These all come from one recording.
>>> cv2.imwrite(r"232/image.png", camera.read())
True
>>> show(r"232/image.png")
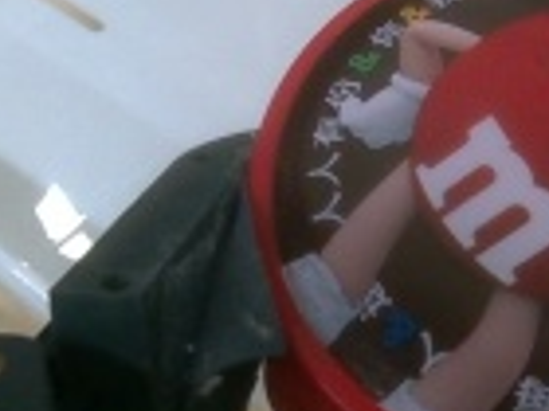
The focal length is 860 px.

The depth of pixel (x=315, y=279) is 80 mm.
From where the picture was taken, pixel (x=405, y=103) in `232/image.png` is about 86 mm away.
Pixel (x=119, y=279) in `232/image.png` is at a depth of 72 mm.
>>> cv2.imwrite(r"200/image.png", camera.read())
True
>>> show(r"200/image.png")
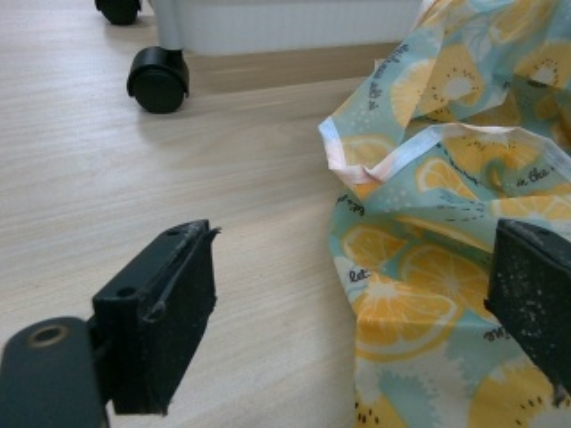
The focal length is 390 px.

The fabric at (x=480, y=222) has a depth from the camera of 134 mm.
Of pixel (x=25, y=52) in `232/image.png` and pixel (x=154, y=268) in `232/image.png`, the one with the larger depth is pixel (x=25, y=52) in `232/image.png`.
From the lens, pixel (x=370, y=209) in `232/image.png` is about 82 mm away.
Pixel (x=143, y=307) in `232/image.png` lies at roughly 69 mm from the camera.
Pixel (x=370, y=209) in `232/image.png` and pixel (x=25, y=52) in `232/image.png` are 194 mm apart.
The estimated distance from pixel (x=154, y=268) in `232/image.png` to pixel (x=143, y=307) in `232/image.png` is 4 mm.
